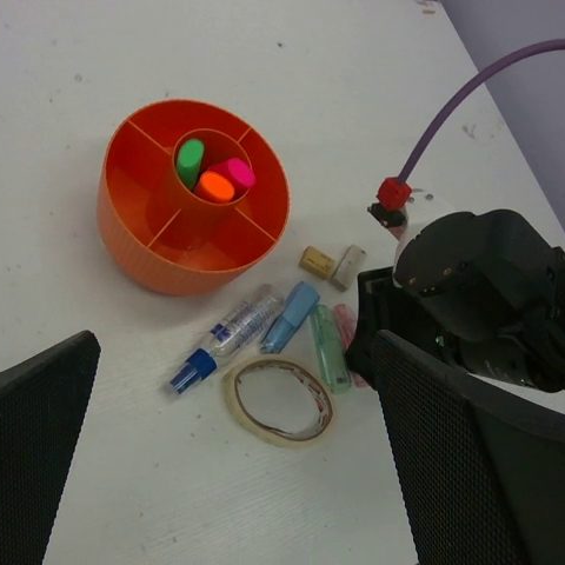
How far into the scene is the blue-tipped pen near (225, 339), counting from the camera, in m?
0.398 meters.
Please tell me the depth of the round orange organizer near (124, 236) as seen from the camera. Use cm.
33.0 centimeters.
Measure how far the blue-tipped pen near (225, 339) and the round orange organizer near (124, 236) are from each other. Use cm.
12.7 centimeters.
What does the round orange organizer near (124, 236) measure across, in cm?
15.9 centimeters.
